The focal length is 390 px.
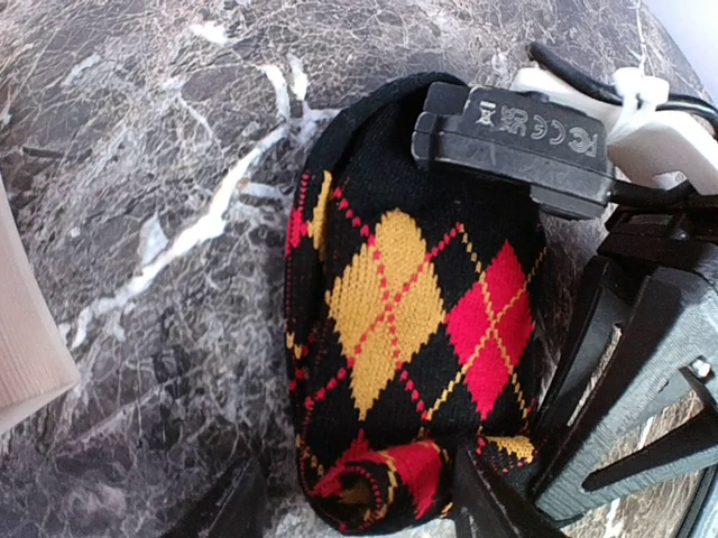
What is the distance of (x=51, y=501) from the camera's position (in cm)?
7.6

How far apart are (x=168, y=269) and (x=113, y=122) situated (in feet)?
0.17

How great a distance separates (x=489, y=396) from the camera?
4.25 inches

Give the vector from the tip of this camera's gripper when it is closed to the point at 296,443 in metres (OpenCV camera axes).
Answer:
(-0.017, -0.007, 0.004)

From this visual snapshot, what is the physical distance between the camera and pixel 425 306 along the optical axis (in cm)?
10.5

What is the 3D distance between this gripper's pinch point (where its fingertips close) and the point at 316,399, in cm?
2.4

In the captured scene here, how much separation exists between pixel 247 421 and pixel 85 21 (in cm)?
14.8

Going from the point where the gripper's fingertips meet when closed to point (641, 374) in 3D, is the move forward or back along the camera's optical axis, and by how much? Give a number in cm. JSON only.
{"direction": "back", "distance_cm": 1.9}

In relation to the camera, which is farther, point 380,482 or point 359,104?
point 359,104

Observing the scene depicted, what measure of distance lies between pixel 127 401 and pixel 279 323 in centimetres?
4.9

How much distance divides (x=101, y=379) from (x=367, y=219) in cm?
8.6

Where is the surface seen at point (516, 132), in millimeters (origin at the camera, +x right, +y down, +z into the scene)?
(42, -34, 86)

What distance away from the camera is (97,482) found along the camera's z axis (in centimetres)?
8.2

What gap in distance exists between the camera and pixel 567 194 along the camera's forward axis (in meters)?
0.09

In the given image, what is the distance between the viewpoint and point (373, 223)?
103mm

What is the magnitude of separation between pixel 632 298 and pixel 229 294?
13.3 centimetres

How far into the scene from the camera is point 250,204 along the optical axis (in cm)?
10.6

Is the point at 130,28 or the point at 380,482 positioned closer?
the point at 380,482

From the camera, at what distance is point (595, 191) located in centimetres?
8.3

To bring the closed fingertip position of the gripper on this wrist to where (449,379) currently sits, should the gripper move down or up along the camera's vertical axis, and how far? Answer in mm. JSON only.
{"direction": "up", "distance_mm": 23}

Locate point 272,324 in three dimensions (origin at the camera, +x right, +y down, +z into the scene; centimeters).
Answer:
(-2.1, 1.5, 10.4)

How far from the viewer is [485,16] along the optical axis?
15.0 centimetres

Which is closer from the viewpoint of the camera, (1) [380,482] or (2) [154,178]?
(1) [380,482]

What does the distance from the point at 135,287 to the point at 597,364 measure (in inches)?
5.86

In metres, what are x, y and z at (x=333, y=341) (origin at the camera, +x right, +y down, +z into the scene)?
(-0.004, 0.018, 0.097)
